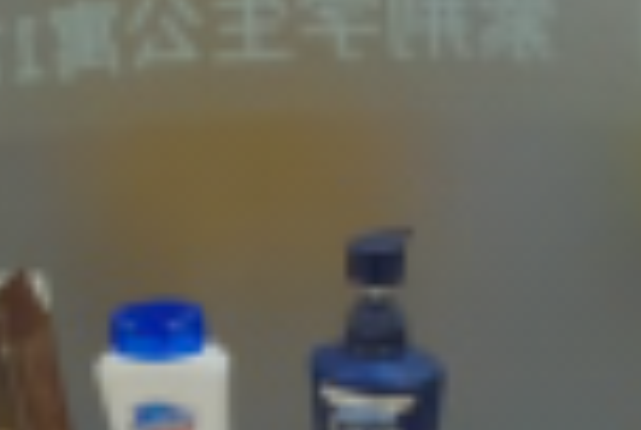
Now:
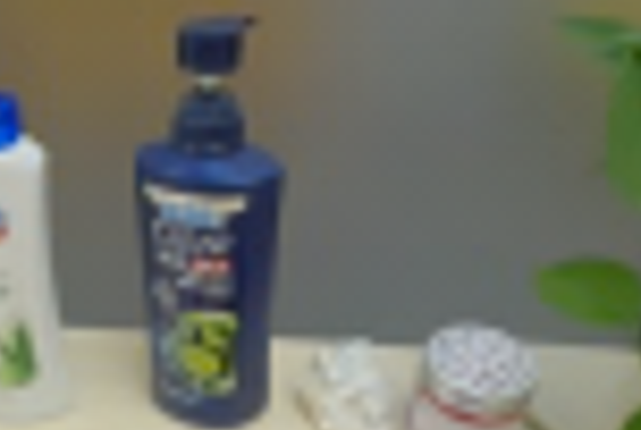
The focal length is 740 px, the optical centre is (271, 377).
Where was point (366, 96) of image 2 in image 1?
[499, 285]
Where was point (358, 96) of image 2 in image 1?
[491, 286]
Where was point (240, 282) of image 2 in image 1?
out of view
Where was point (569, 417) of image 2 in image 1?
out of view
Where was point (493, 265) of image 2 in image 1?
out of view
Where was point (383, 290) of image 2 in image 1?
out of view
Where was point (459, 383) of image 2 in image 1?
out of view
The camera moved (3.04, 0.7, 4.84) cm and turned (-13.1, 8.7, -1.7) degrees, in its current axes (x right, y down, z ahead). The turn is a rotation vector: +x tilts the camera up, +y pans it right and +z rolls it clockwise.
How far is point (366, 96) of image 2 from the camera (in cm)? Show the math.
Match in image 1: (499, 285)
Lens distortion: too large to triangulate
Estimated depth ~ 51.8 cm
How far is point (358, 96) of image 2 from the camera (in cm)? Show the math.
Match in image 1: (491, 286)
Lens distortion: too large to triangulate
Estimated depth ~ 51.8 cm
